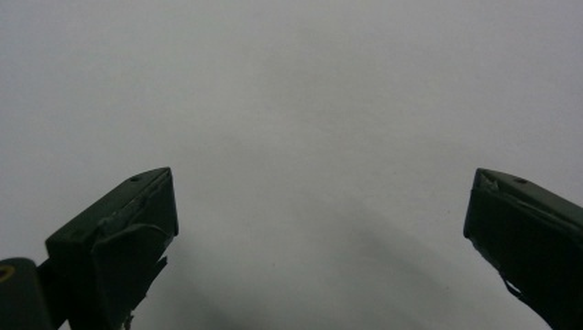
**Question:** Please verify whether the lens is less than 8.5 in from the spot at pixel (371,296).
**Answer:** Yep.

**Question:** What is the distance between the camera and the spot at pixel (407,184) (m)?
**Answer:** Estimated at 0.142 m.

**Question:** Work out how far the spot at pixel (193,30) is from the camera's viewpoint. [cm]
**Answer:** Somewhere near 17.9 cm.

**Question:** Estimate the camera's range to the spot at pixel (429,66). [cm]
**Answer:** About 16.3 cm.

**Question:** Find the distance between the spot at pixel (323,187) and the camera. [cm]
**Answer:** About 14.4 cm.

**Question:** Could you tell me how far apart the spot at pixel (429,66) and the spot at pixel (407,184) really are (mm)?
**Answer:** They're about 69 mm apart.

